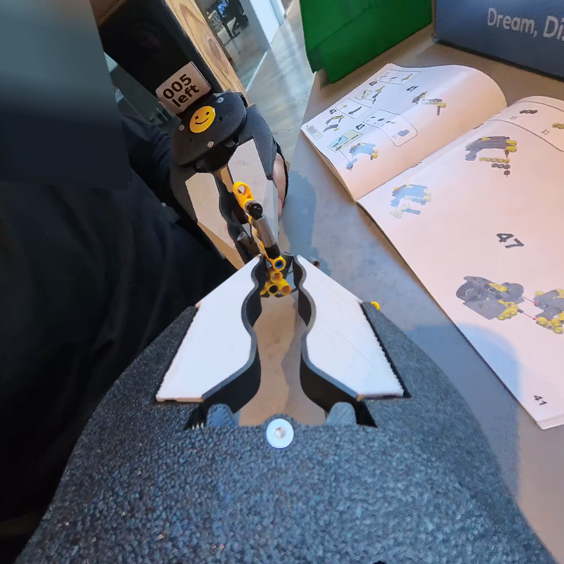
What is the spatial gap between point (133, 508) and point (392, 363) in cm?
6.9

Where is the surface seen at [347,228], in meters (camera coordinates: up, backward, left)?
(0.046, -0.207, -0.057)

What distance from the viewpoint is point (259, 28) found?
3420 mm

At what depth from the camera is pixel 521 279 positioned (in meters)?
0.128

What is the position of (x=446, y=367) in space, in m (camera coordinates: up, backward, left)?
(-0.046, -0.127, -0.088)

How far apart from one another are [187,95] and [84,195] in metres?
0.162

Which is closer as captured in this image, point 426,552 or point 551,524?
point 426,552

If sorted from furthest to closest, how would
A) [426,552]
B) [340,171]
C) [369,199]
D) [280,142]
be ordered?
[280,142]
[340,171]
[369,199]
[426,552]

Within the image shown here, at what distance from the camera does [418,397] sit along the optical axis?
0.207ft

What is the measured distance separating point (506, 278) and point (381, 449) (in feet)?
0.450

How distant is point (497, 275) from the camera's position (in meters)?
0.134

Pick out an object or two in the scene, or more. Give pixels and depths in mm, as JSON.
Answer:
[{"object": "yellow lug", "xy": [242, 192], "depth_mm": 129}, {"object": "open instruction booklet", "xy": [458, 213], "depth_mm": 154}, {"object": "grey sleeve", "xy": [265, 233], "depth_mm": 125}, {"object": "box", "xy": [503, 30], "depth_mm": 191}, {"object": "green bin", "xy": [351, 30], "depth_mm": 298}]

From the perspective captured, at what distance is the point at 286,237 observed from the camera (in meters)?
0.243

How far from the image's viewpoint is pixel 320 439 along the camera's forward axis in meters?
0.051

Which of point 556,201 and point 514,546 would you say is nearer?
point 514,546

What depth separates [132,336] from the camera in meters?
0.234

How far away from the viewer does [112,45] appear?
0.450 feet

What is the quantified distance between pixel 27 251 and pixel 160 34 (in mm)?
198
